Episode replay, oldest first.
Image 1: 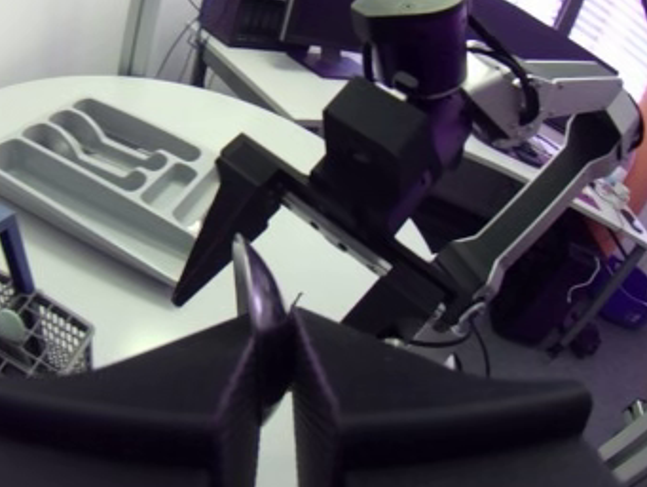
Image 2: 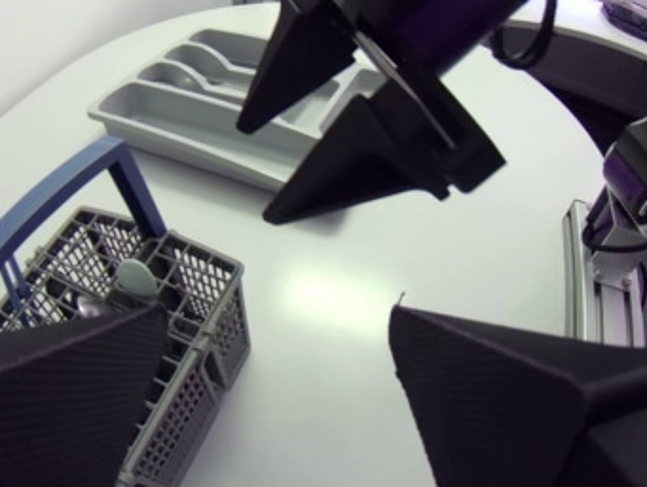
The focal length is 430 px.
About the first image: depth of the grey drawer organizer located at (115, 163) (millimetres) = 634
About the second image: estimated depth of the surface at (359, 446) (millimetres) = 316
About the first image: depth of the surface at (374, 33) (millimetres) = 207
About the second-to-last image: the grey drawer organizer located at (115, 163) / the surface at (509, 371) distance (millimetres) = 1647
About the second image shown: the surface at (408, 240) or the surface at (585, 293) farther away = surface at (408, 240)
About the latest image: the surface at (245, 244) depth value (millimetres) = 434
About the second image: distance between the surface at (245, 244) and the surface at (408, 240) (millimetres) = 170
